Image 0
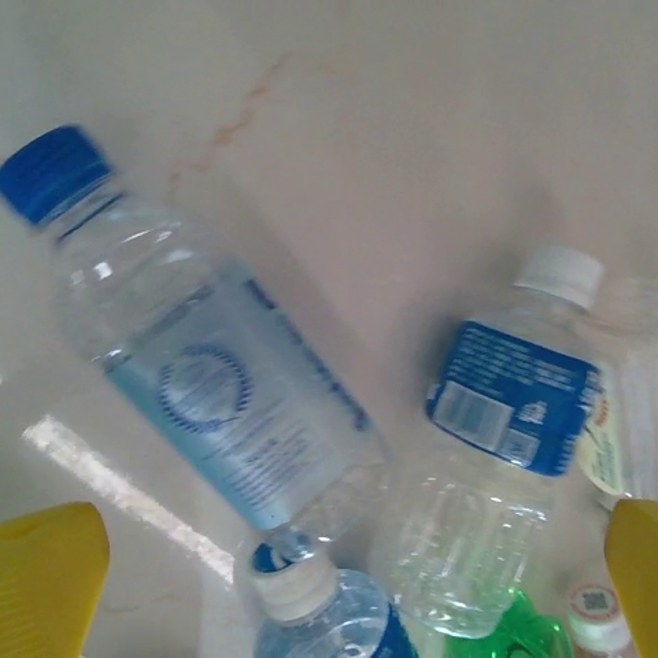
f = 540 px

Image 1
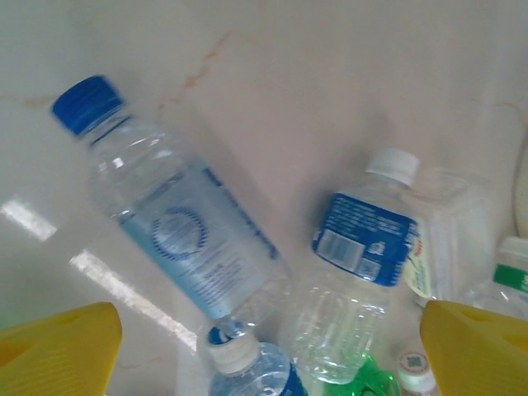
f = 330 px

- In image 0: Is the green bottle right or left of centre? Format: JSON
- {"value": "right"}
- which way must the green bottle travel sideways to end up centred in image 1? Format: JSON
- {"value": "left"}
